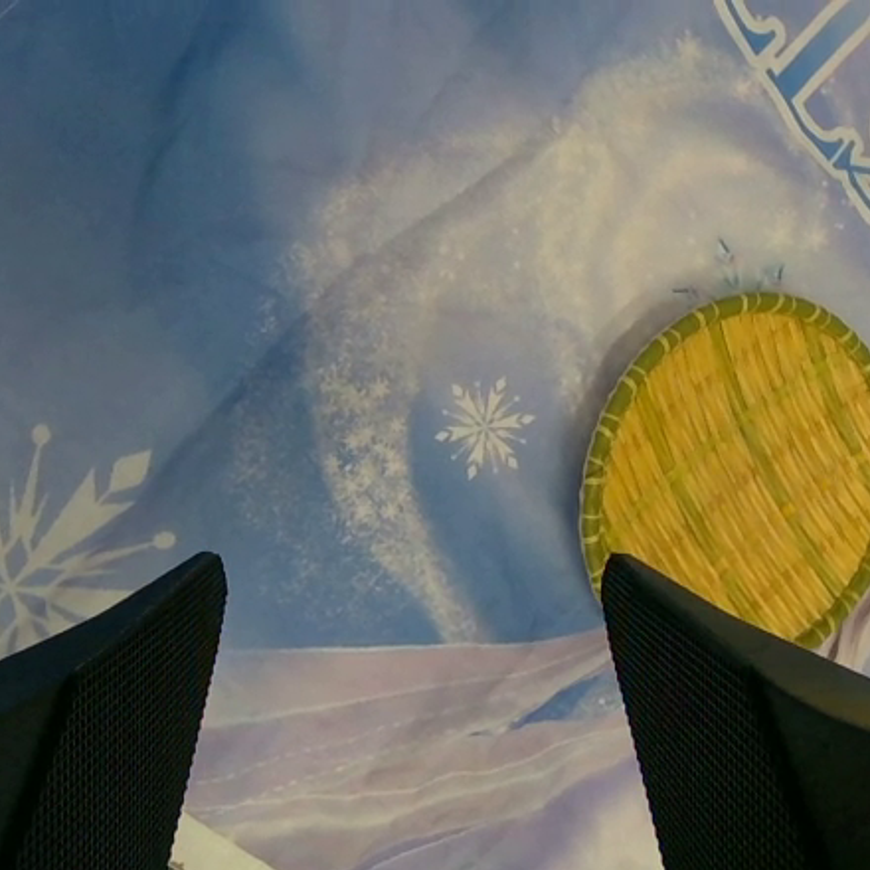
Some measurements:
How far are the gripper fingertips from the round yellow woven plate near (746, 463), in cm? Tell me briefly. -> About 25.9cm.
